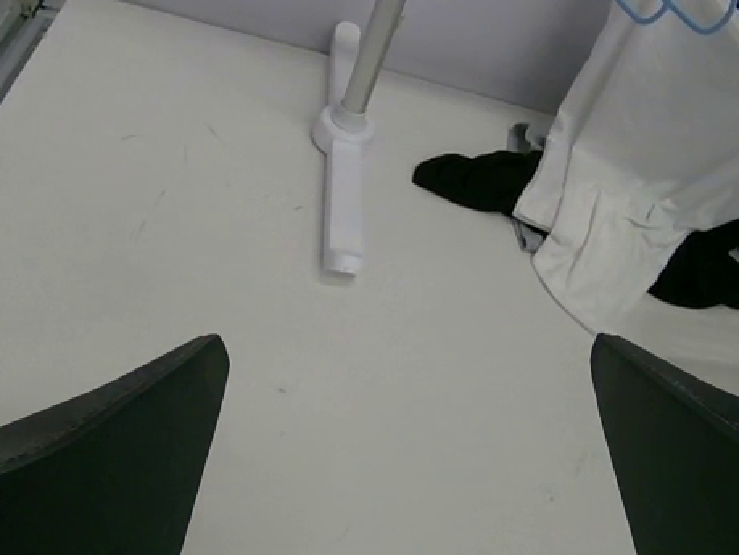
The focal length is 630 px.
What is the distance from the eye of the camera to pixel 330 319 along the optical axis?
1.664ft

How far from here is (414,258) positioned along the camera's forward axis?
0.574 metres

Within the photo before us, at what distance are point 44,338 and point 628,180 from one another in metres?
0.568

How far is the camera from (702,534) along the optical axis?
9.1 cm

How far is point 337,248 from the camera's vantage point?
0.527 m

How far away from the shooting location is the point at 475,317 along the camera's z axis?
54.8cm

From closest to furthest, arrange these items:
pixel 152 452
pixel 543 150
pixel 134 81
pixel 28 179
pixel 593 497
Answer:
pixel 152 452
pixel 593 497
pixel 28 179
pixel 134 81
pixel 543 150

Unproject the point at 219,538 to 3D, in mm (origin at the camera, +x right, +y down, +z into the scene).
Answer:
(-90, 157, 388)

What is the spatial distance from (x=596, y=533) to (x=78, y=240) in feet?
1.458

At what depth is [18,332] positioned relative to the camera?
0.437 metres

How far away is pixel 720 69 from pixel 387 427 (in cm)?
45.5

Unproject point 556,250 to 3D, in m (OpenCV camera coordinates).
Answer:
(0.185, -0.027, 0.613)

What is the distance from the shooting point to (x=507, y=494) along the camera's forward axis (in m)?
0.452

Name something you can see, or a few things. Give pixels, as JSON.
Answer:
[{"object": "blue hanger", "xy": [667, 0]}]

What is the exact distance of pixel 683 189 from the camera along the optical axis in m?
0.640

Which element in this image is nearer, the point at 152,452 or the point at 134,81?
the point at 152,452

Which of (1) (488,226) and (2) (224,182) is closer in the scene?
(2) (224,182)

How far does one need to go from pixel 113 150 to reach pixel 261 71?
0.654 feet
